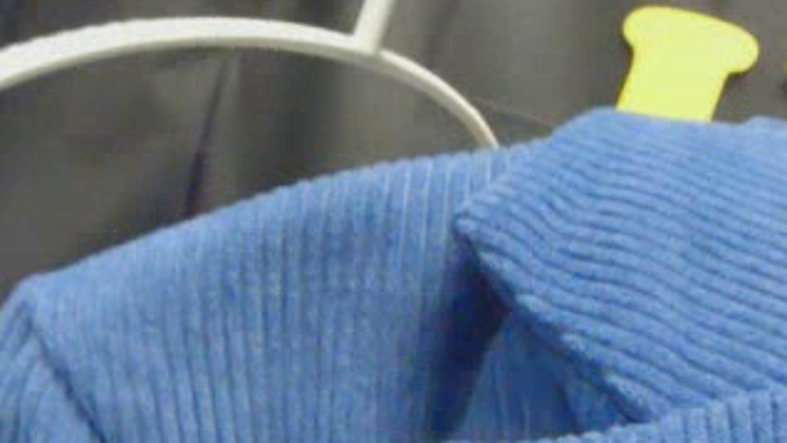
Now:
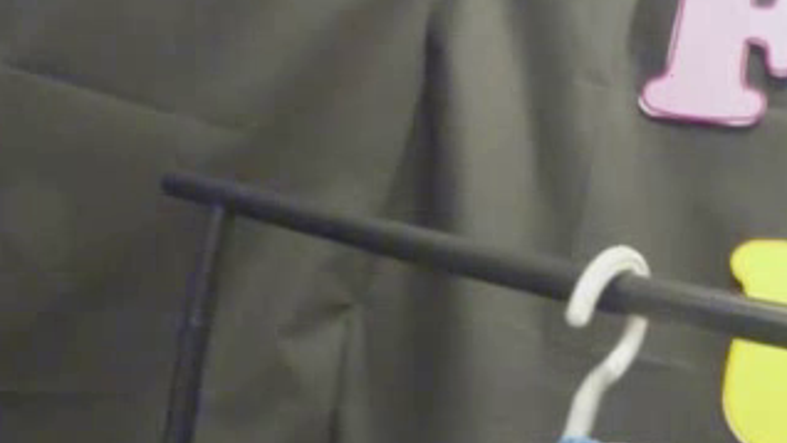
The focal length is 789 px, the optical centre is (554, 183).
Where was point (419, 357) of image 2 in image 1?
[293, 116]
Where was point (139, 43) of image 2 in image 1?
out of view
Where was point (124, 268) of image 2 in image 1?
out of view
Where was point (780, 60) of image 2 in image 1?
out of view
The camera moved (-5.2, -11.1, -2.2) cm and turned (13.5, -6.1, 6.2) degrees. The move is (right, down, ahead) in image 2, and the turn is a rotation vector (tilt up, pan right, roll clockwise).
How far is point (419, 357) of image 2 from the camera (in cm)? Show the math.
Same point in image 1: (293, 116)
Lens distortion: too large to triangulate
Estimated depth: about 104.9 cm
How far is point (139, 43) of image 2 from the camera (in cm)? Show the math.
Same point in image 1: out of view, so can't triangulate
Estimated depth: about 86.3 cm
